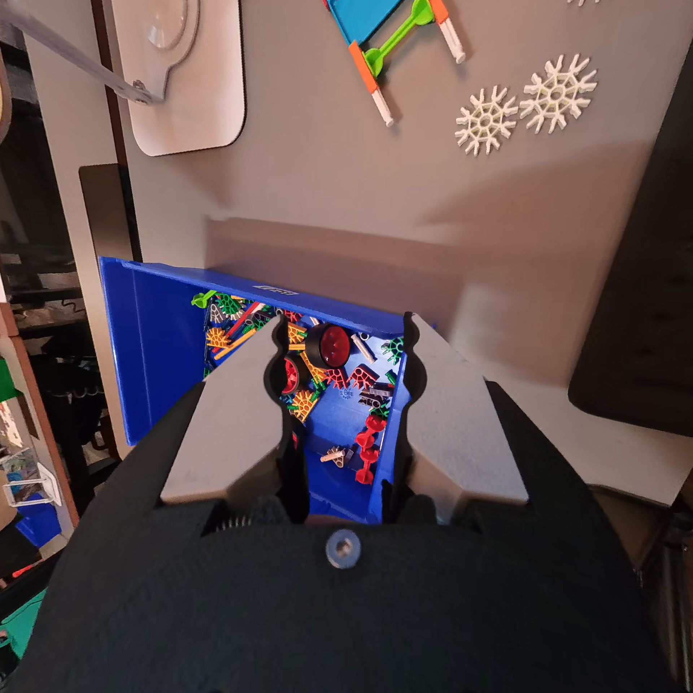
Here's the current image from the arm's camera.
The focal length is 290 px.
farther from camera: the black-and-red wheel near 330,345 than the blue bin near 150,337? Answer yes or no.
no
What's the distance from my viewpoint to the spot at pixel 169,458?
68 millimeters
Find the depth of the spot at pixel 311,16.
228 millimeters
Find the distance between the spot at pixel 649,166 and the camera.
166 millimeters
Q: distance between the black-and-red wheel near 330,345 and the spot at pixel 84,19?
465 millimeters
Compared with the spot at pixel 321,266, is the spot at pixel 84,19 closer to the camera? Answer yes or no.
no
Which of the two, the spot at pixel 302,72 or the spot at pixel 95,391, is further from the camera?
the spot at pixel 95,391
